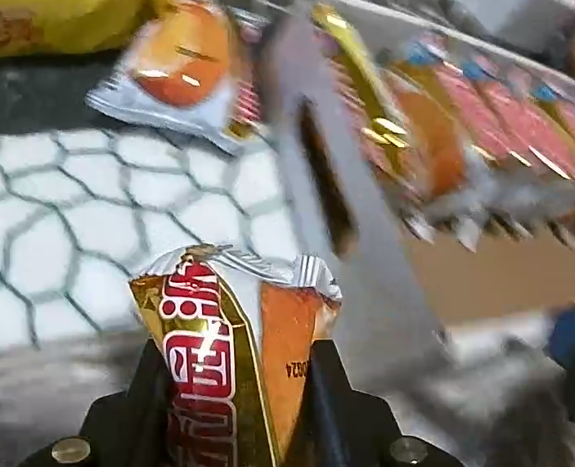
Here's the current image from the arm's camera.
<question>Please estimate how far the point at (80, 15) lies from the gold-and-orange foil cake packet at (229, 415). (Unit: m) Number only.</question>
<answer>0.174</answer>
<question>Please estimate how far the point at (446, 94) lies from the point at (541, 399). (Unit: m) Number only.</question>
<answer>0.175</answer>
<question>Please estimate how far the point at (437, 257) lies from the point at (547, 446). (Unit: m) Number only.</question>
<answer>0.127</answer>
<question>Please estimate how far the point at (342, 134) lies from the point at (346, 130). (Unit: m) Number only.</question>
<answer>0.003</answer>
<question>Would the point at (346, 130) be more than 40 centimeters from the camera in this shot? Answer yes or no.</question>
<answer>no</answer>
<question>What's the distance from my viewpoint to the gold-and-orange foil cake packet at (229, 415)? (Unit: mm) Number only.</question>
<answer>101</answer>
